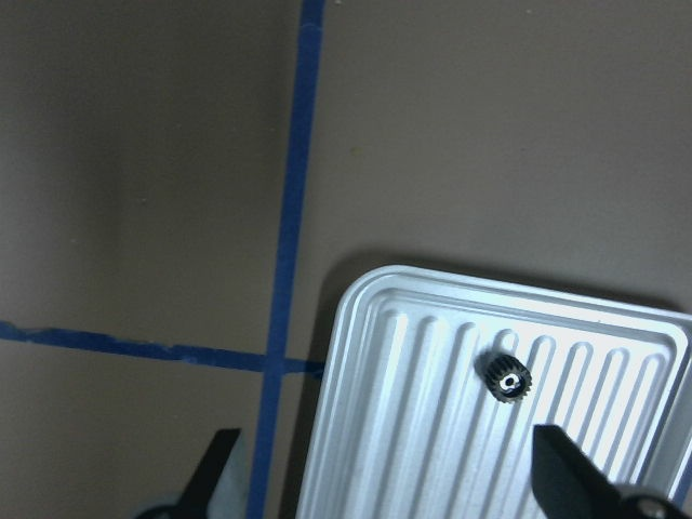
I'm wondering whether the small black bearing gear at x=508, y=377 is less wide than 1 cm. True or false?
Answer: false
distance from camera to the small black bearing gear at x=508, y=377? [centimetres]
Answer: roughly 25.1 cm
